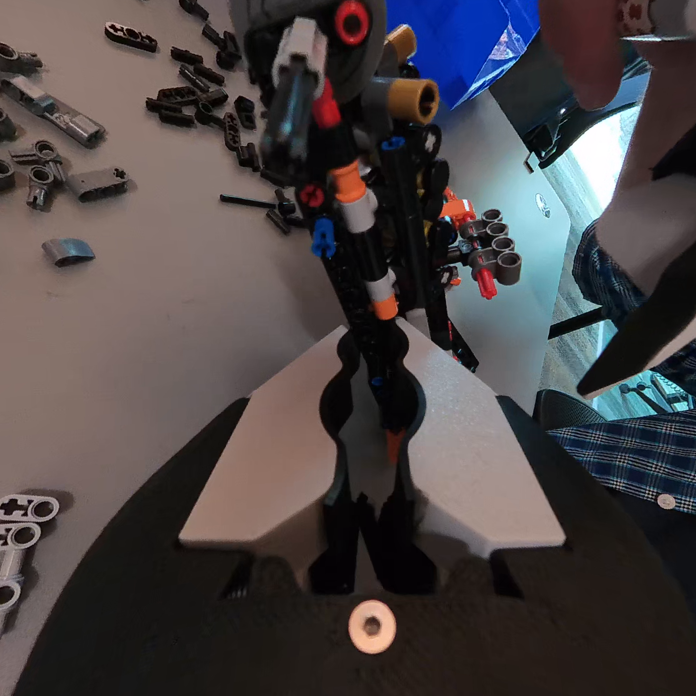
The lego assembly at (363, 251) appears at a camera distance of 4 in.
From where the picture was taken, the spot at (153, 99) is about 8 in away.
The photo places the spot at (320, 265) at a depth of 9 in.
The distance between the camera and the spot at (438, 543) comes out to 3 in.
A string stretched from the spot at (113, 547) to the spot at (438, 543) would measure 2 in.
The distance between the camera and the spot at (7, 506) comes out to 5 in.
